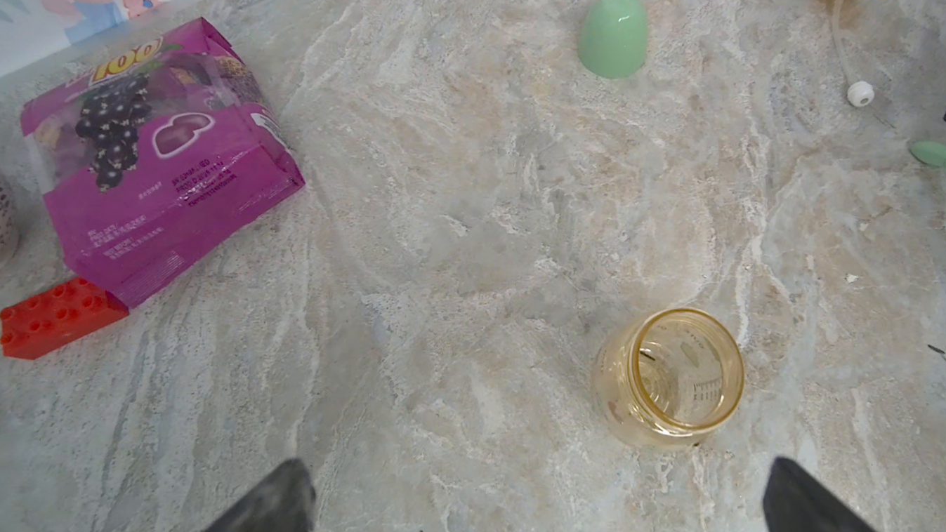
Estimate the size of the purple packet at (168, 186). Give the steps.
Physical size ≈ 14.4 cm
Edge pixels: (106, 64), (203, 255)
Apparent size = sqrt((203 - 106)^2 + (255 - 64)^2) = 214 px
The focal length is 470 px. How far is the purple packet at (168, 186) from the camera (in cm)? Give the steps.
Depth = focal length * physical size / apparent size = 470 * 14.4 / 214 = 31.6 cm
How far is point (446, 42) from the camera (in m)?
0.424
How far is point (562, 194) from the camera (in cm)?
36.7
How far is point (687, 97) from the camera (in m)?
0.403
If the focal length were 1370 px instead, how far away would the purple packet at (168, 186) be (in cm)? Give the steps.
Depth = focal length * physical size / apparent size = 1370 * 14.4 / 214 = 92.2 cm
